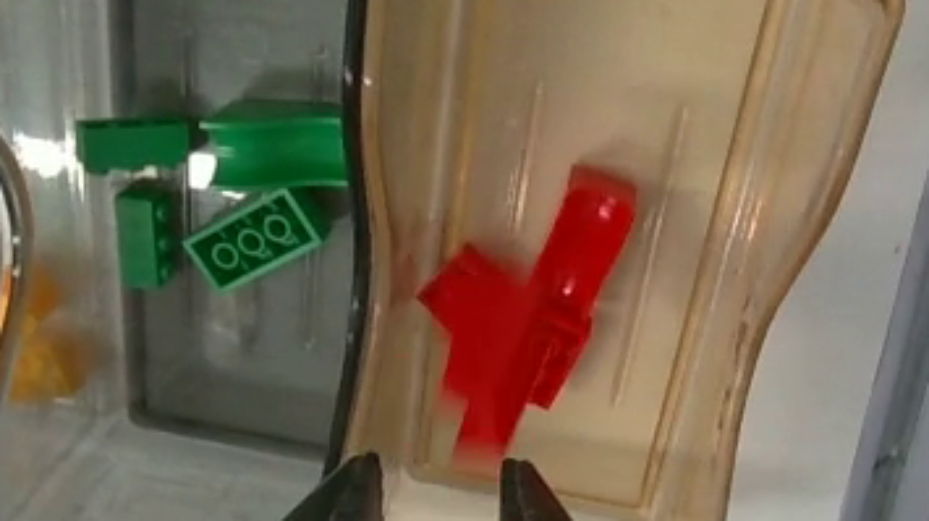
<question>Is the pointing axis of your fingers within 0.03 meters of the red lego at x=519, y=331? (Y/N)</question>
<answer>N</answer>
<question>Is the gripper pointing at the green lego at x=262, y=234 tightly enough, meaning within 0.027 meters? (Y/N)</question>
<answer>N</answer>
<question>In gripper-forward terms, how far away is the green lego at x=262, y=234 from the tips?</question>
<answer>About 0.096 meters along the axis.</answer>
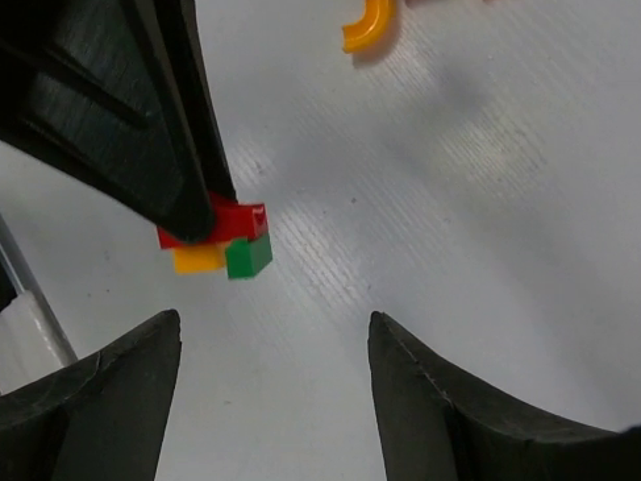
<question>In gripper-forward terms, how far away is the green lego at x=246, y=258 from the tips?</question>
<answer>About 0.020 meters along the axis.</answer>
